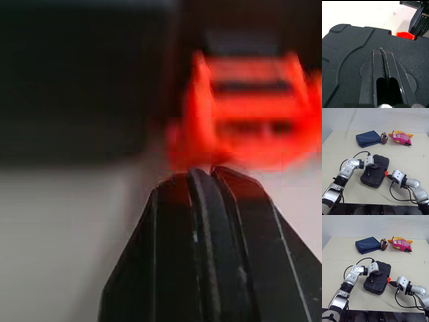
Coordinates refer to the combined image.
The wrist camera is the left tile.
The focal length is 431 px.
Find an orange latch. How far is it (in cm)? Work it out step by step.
Pixel: (254, 114)
Opposite edges: (253, 57), (253, 169)
Size in the image = 169 − 57 = 112 px
Physical size ≈ 2.3 cm
Distance = focal length × physical size / size in the image = 431 × 2.3 / 112 = 8.9 cm
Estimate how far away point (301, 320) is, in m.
0.055
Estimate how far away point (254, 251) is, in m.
0.063
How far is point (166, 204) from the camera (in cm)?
7.3
